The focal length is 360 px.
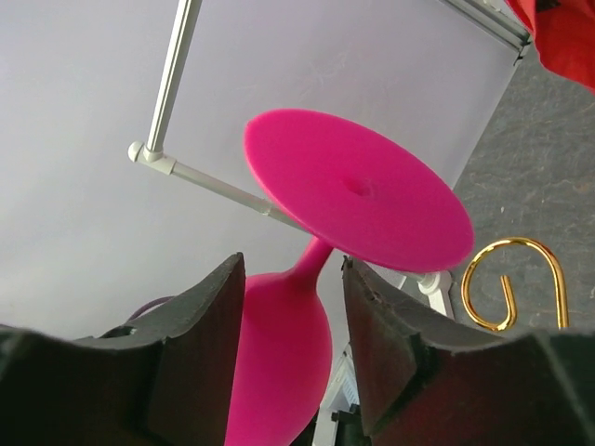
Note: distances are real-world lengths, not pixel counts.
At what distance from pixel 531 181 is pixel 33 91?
2.833 ft

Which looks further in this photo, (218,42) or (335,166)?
(218,42)

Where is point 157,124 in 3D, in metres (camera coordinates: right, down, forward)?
(-0.178, -0.126, 0.459)

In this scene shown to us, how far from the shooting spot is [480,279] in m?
0.594

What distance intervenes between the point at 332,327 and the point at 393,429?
0.821 metres

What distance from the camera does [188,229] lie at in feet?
2.478

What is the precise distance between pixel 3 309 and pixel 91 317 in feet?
0.562

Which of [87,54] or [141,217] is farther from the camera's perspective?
[141,217]

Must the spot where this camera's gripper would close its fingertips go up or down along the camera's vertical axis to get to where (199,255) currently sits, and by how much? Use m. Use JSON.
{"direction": "down", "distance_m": 0.049}

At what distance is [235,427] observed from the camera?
14.5 centimetres

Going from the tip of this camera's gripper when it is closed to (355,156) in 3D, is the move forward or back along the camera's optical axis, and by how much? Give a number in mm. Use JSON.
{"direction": "back", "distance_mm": 24}

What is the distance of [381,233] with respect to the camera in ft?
0.332

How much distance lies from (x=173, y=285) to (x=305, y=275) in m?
0.704

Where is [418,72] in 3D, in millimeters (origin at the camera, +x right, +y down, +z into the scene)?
(251, -314, 744)

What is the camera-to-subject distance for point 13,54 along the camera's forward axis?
62.1cm

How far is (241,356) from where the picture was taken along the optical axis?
0.140m

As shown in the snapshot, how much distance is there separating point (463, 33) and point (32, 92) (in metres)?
0.835

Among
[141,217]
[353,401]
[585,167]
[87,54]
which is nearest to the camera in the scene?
[585,167]

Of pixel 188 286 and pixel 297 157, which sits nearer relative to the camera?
pixel 297 157

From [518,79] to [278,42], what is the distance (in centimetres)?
46.2

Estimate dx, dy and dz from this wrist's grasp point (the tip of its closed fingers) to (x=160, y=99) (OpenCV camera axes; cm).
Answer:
(-16.1, -16.5, 28.0)

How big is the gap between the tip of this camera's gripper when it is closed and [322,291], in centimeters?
70.5

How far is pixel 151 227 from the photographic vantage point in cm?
74.2

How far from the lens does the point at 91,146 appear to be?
0.682 metres

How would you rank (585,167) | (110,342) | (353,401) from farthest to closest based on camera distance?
(353,401) > (585,167) > (110,342)

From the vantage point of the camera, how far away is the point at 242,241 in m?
0.776

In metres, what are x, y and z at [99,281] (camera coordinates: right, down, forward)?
(-0.417, 0.120, 0.758)
